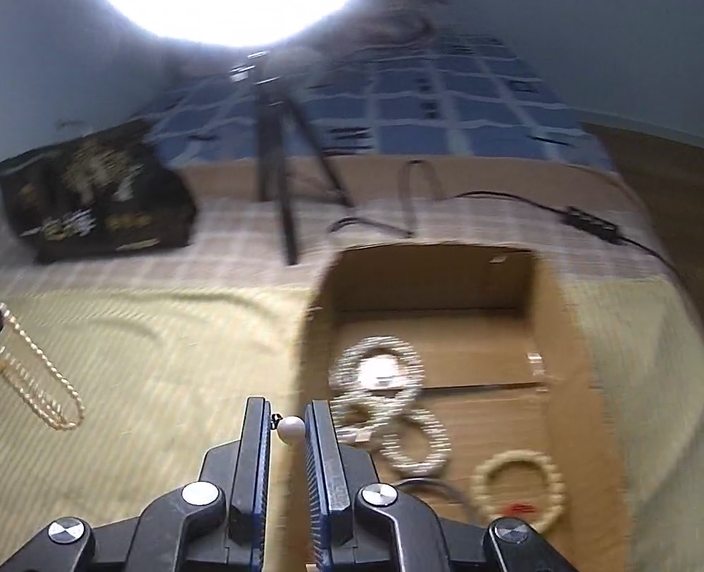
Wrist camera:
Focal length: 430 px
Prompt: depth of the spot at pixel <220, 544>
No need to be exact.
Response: 7 centimeters

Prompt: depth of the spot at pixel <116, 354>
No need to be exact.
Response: 34 centimeters

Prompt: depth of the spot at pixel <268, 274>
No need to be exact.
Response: 41 centimeters

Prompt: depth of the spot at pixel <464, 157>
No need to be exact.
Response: 56 centimeters

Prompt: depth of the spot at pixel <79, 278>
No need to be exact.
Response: 42 centimeters

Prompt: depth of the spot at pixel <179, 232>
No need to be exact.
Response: 44 centimeters

